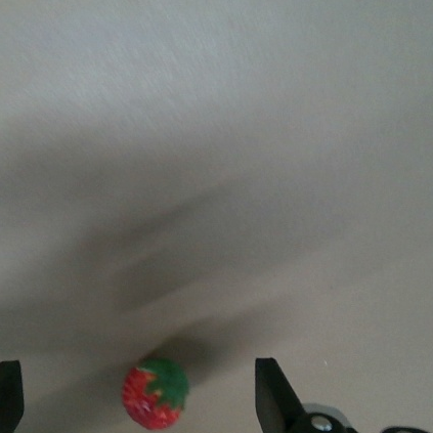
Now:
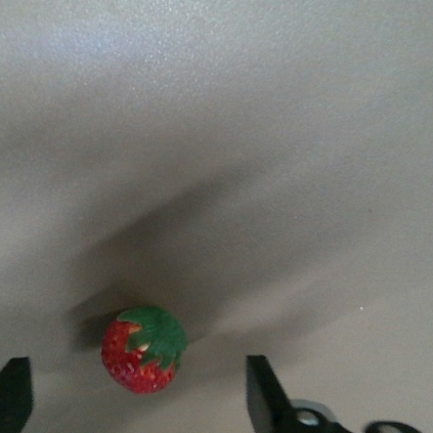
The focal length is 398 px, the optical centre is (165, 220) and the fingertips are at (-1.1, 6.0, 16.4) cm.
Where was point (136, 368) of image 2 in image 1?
[151, 409]
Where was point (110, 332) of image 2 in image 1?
[130, 378]
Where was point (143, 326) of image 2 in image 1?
[157, 375]
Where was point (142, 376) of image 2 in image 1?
[155, 414]
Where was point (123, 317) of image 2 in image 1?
[141, 367]
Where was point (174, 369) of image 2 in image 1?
[180, 409]
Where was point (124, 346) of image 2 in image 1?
[141, 390]
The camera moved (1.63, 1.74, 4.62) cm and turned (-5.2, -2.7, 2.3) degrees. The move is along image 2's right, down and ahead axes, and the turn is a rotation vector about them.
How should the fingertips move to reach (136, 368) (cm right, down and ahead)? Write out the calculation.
Same point in image 1: (151, 409)
Lens distortion: small
With the camera's turn undone = (151, 409) rotated by (5.2, 2.7, -2.3) degrees = (177, 366)
Parallax in x = 177 - 136 = 41 px
Pixels from centre = 177 - 165 = 12 px
Depth = (focal length * move right - pixels from centre * move ahead) / parallax = (398 * 1.63 - 12 * 4.62) / 41 = (648.74 - 55.44) / 41 = 593.3 / 41 = 14.5 cm
Right of the camera = (x - centre x) * depth / focal length = (136 - 165) * 14.5 / 398 = -1.1 cm
Down from the camera = (y - centre y) * depth / focal length = (368 - 220) * 14.5 / 398 = 5.4 cm
Offset = (right, down, depth) - fingertips = (-1.1, 5.4, 14.5) - (-1.1, 6.0, 16.4) = (0.0, -0.6, -1.9) cm
Between the fingers? yes
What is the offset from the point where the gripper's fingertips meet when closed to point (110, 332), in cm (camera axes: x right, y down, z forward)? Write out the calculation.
Same point in image 1: (130, 378)
Lens distortion: small
With the camera's turn undone = (130, 378) rotated by (5.2, 2.7, -2.3) degrees = (155, 338)
Parallax in x = 155 - 110 = 45 px
Pixels from centre = 155 - 165 = -10 px
Depth = (focal length * move right - pixels from centre * move ahead) / parallax = (398 * 1.63 - (-10) * 4.62) / 45 = (648.74 - (-46.2)) / 45 = 694.94 / 45 = 15.4 cm
Right of the camera = (x - centre x) * depth / focal length = (110 - 165) * 15.4 / 398 = -2.1 cm
Down from the camera = (y - centre y) * depth / focal length = (332 - 220) * 15.4 / 398 = 4.3 cm
Offset = (right, down, depth) - fingertips = (-2.1, 4.3, 15.4) - (-1.1, 6.0, 16.4) = (-1.0, -1.7, -1.0) cm
Between the fingers? maybe
